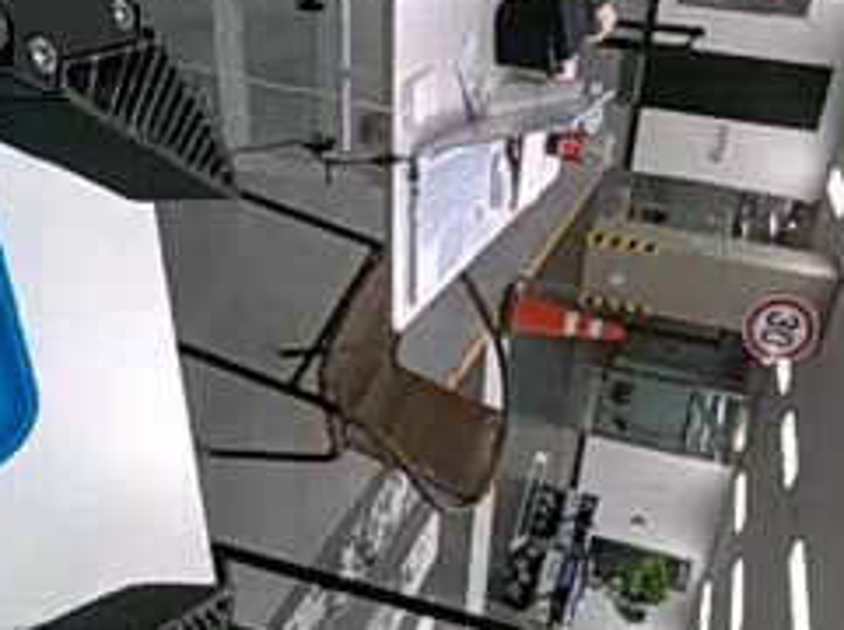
The round red-rimmed sign near (779, 327) is approximately 1.5 feet in width.
The camera is separated from the round red-rimmed sign near (779, 327) by 16.1 feet.
